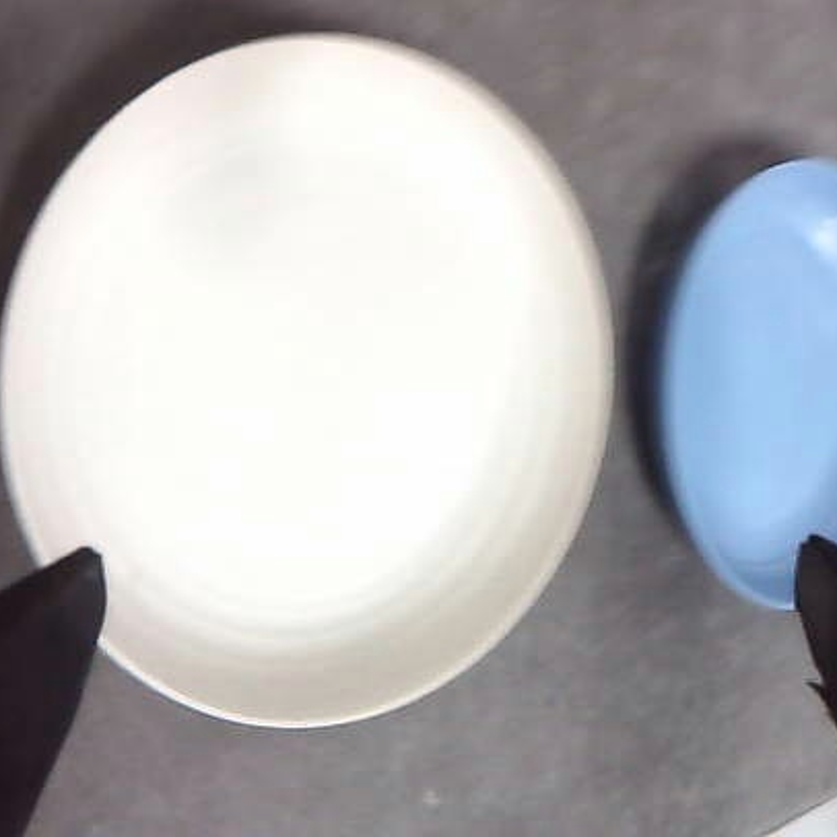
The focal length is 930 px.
> The distance from the gripper fingertips to the blue plate is what? Answer in mm.
357 millimeters
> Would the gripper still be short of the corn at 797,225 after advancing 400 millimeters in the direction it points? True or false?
I can't spot any corn.
> Point to a white plate.
306,374
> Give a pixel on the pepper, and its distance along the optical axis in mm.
I don't see any pepper in this image.
